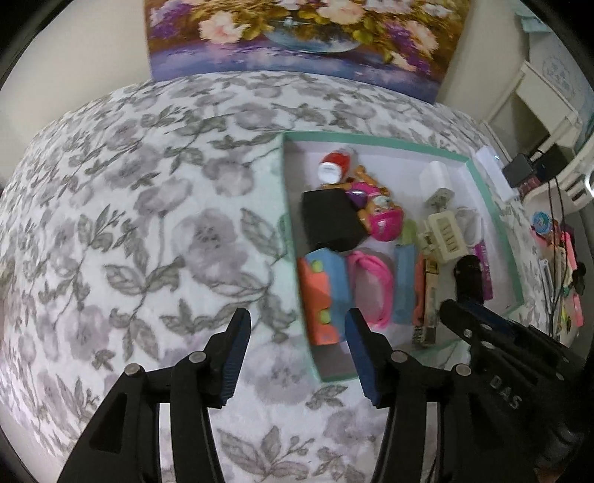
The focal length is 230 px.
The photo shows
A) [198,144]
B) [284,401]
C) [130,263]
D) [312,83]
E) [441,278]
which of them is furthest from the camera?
[312,83]

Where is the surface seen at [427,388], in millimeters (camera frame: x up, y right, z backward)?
(-48, 47, -62)

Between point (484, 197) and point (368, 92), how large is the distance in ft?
0.885

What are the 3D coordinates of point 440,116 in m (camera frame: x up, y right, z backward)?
(0.294, 0.306, -0.344)

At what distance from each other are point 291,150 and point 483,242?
0.887 feet

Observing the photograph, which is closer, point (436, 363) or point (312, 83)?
point (436, 363)

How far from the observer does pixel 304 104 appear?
11.09 inches

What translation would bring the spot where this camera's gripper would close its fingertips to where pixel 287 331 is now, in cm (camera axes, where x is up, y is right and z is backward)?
(-2.7, -0.6, -4.8)

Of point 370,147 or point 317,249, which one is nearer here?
point 317,249

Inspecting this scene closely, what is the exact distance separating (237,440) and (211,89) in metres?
0.456

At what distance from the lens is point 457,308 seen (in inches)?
4.90

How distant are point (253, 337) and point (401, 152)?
0.275 meters

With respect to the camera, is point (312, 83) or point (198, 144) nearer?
point (198, 144)

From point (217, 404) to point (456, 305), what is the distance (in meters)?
0.153

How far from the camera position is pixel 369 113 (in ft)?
0.956

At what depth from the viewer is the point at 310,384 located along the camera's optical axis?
16.5cm

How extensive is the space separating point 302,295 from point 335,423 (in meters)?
0.117

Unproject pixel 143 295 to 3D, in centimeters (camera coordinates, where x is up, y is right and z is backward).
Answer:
(-3.6, -13.8, -17.1)

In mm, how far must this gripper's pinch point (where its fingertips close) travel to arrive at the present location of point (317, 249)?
58

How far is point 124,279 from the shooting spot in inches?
6.81

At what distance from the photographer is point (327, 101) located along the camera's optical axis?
29.2 cm

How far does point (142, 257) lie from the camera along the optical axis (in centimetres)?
18.3

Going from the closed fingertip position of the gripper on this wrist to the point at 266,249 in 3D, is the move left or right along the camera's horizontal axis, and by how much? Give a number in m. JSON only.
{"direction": "left", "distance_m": 0.026}

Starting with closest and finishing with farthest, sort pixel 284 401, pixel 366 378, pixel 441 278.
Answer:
pixel 366 378
pixel 284 401
pixel 441 278

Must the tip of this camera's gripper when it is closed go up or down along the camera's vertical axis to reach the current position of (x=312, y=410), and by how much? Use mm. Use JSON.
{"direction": "down", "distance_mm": 93}

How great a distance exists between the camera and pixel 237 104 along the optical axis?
269 millimetres

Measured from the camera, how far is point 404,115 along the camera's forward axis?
0.304 metres
